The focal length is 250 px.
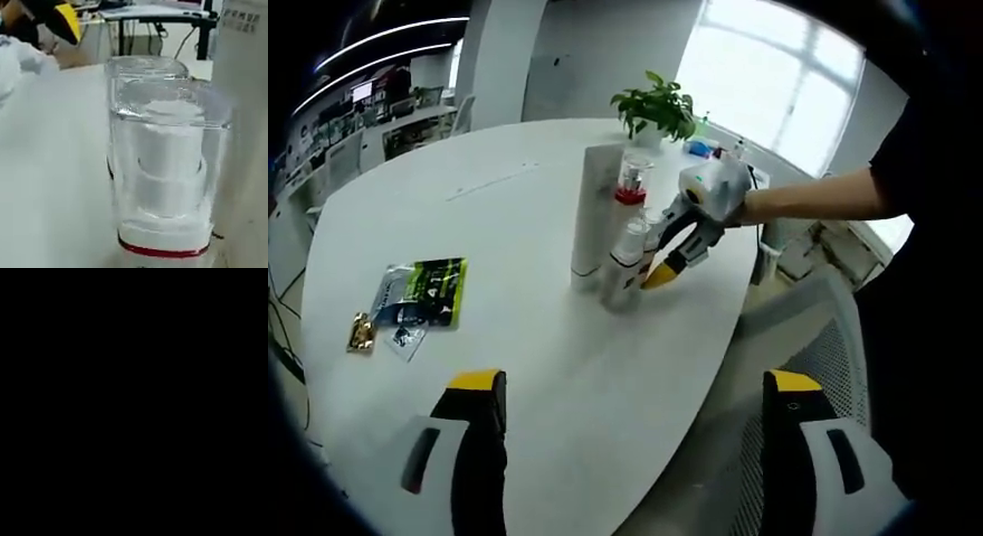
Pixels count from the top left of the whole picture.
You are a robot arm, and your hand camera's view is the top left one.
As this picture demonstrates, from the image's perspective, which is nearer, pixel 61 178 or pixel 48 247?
pixel 48 247

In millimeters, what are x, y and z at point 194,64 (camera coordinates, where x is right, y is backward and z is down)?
(144, -583, -176)

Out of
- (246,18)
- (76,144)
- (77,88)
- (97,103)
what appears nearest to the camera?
(246,18)

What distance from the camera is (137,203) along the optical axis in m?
0.060

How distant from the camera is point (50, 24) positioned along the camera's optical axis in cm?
23.0

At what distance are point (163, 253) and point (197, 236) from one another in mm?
11

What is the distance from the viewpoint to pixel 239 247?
78mm

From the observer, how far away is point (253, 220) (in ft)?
0.231

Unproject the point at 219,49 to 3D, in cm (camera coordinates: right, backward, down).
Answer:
(3.8, -10.8, -4.2)

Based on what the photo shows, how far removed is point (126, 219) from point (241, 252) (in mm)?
47

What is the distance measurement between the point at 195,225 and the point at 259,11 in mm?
81

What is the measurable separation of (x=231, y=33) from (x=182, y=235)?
0.283ft

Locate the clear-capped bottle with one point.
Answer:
[164, 206]

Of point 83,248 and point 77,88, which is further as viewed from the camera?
point 77,88

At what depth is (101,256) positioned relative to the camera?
0.149 m

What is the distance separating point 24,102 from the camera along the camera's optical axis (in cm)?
40.2

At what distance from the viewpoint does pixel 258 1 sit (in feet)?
0.255

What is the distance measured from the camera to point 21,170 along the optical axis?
235mm
